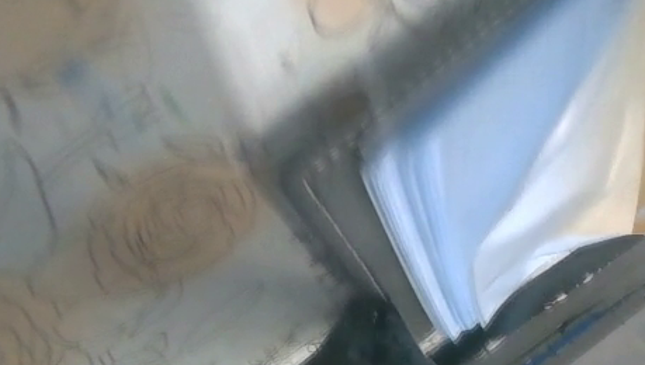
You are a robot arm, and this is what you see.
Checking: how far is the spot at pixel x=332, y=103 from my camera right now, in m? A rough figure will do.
0.10
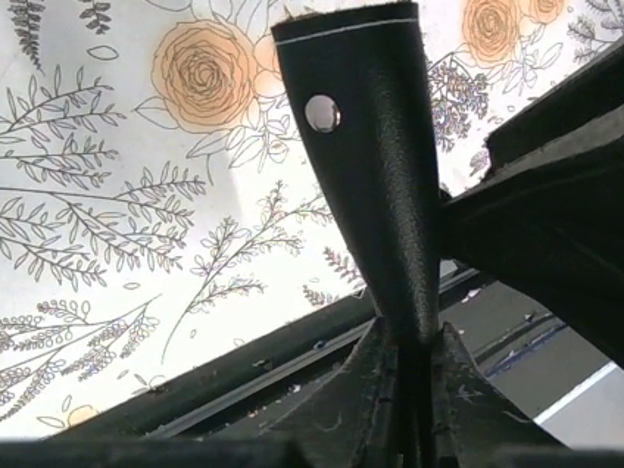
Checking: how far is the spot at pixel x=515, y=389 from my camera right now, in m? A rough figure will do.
0.39
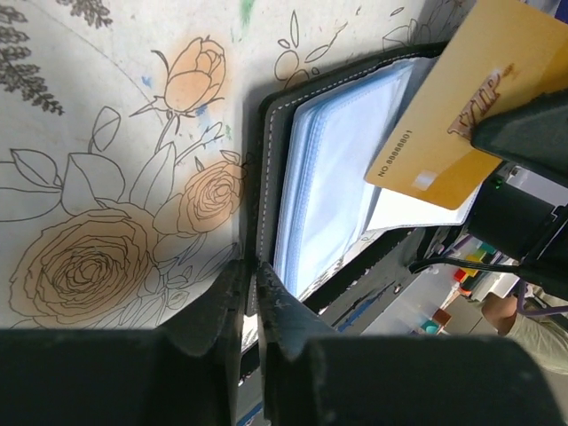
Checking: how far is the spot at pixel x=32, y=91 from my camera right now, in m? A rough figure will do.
0.07
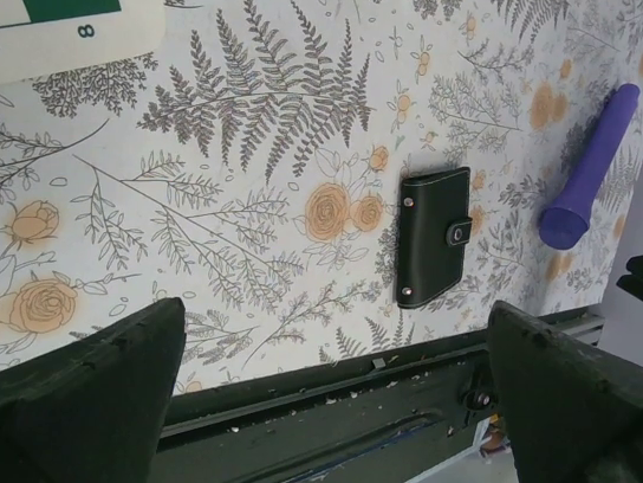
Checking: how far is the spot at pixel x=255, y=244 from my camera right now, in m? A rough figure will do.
0.31
